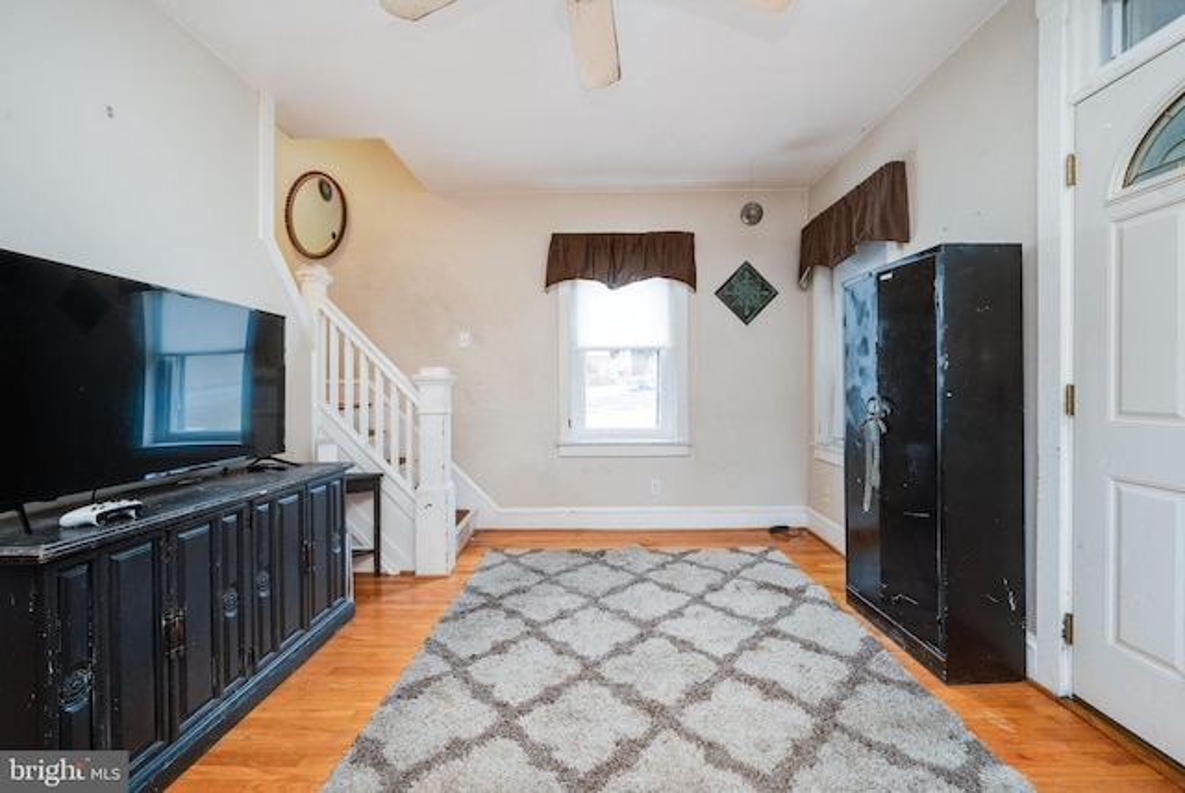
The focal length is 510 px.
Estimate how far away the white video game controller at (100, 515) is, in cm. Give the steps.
Opposite edges: (58, 521), (142, 508)
Physical size ≈ 23.3 cm
Size in pixels = √((142 − 58)² + (521 − 508)²) = 85 px
Distance from the camera = focal length × physical size ÷ size in pixels = 510 × 23.3 ÷ 85 = 139.8 cm
